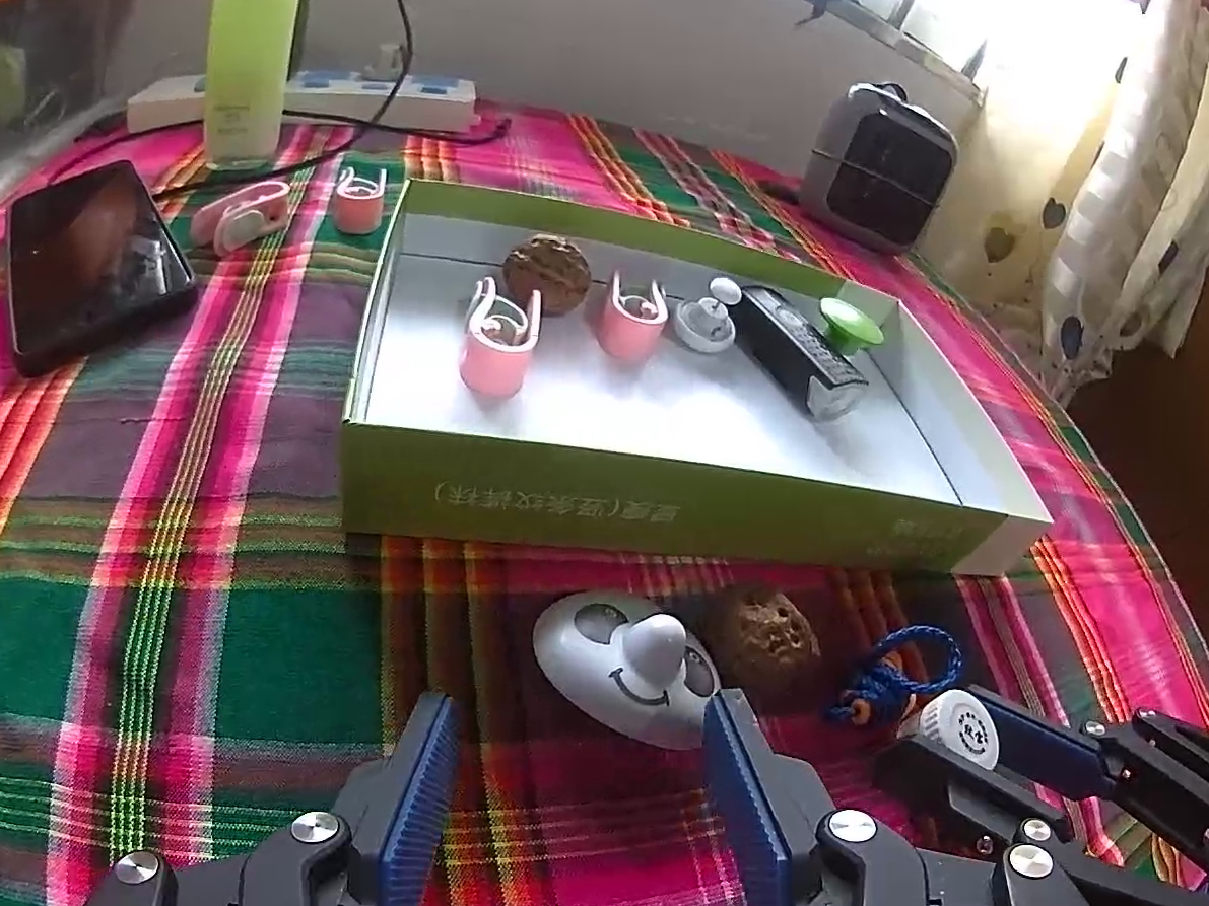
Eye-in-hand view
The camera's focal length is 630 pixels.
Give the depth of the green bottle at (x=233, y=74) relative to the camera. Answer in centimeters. roughly 21.2 cm
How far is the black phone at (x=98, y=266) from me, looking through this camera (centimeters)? roughly 16.8 cm
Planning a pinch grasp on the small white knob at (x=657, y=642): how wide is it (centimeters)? roughly 1.3 cm
